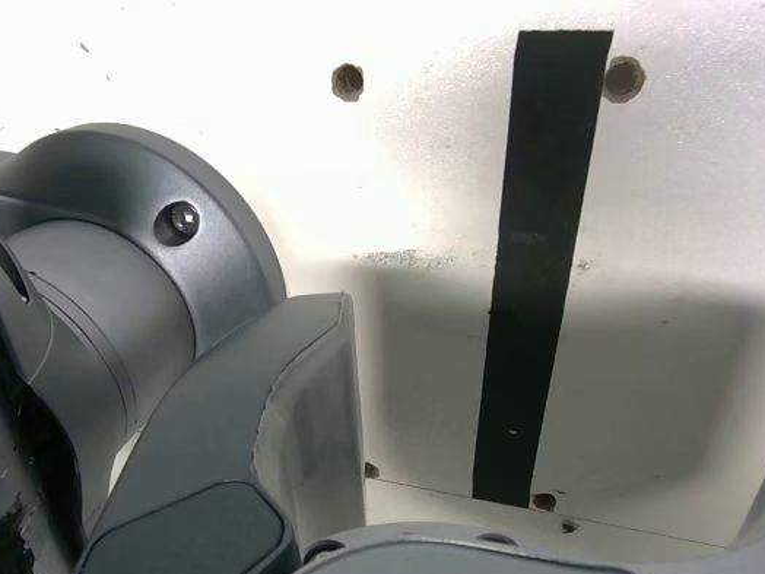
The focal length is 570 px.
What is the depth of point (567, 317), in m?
0.161
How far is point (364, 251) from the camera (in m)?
0.168
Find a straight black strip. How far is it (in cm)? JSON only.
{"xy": [559, 66], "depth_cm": 12.9}
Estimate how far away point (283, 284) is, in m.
0.181
